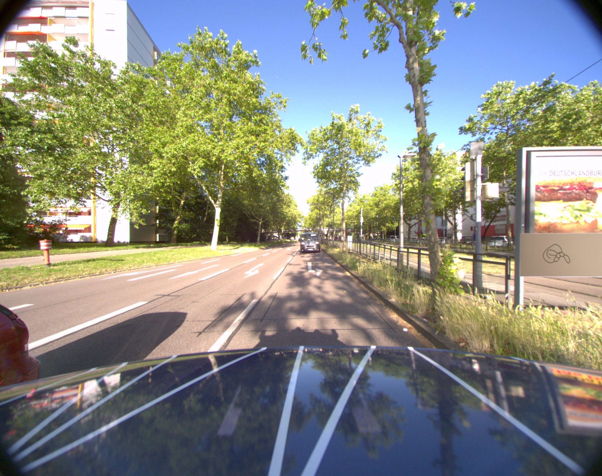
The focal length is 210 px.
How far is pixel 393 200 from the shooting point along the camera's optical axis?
39.3 metres

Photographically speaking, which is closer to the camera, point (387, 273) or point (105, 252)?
point (387, 273)

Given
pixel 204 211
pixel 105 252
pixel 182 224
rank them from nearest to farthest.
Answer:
pixel 105 252 < pixel 182 224 < pixel 204 211

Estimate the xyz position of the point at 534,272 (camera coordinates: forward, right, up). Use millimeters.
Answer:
(3138, 3452, -475)

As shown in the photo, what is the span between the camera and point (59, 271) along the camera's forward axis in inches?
381

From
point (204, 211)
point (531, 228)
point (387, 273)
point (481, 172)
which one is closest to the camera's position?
point (531, 228)

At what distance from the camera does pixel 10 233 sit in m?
14.1

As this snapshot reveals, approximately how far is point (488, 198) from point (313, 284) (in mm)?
5545

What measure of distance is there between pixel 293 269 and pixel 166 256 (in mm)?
10993

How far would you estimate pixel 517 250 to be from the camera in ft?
10.9

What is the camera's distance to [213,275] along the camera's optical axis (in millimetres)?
10450

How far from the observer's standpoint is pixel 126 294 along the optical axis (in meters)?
7.06

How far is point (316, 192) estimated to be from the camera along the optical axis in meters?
27.4

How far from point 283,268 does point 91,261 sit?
11.1 meters

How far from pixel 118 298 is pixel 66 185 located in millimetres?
14528

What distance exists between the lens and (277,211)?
4514 cm

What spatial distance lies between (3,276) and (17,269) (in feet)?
3.98

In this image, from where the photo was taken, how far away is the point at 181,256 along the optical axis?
17.2 meters

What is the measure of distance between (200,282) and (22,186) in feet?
55.0

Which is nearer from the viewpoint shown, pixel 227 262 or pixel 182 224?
pixel 227 262

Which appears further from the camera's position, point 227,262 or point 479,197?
point 227,262

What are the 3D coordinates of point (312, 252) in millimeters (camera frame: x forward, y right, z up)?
(23965, 1106, -1331)

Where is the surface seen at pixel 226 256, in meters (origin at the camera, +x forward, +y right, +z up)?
(20.57, -7.39, -1.53)
